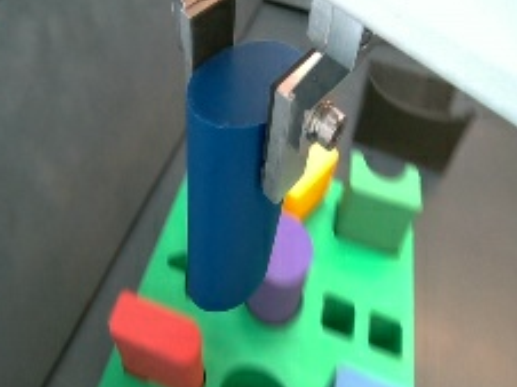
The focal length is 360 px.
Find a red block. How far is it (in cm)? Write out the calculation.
Pixel: (163, 346)
Edge pixels: (144, 377), (174, 312)
Span in pixels = sqrt((174 - 144)^2 + (377 - 312)^2) = 72 px
Physical span ≈ 5.0 cm
Depth = focal length * physical span / span in pixels = 360 * 5.0 / 72 = 25.0 cm
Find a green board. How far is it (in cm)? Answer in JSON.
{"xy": [358, 305], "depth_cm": 30.9}
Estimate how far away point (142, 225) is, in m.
0.411
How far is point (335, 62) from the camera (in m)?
0.115
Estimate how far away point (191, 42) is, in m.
0.141
